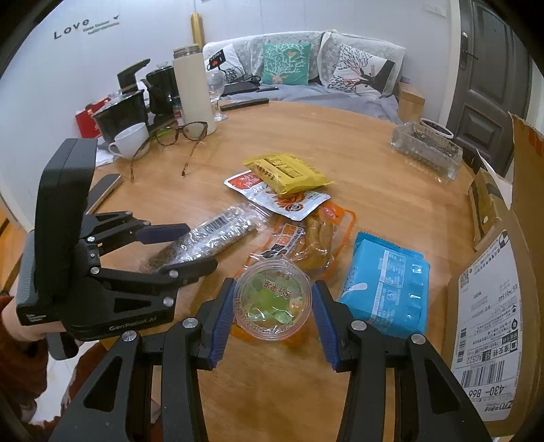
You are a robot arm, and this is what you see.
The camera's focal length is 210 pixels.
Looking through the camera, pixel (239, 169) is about 0.309 metres away.
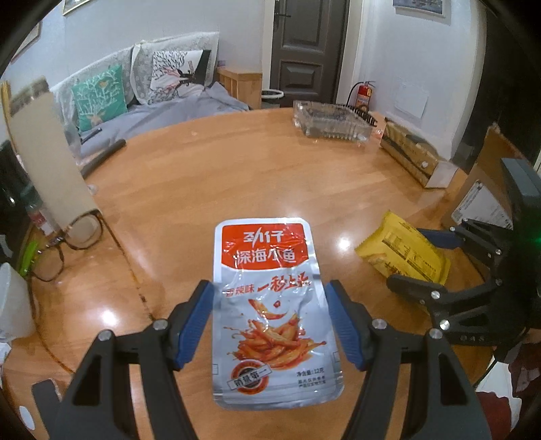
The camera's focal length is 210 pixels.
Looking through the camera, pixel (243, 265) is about 0.130 metres away.
